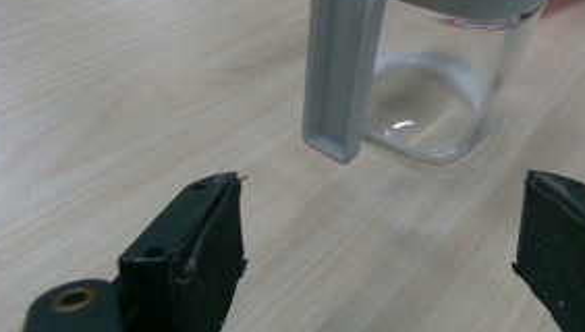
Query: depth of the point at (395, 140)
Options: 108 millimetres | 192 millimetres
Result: 192 millimetres
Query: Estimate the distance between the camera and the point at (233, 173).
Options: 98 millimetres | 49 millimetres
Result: 98 millimetres
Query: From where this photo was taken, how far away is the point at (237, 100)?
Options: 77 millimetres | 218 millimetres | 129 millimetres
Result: 218 millimetres
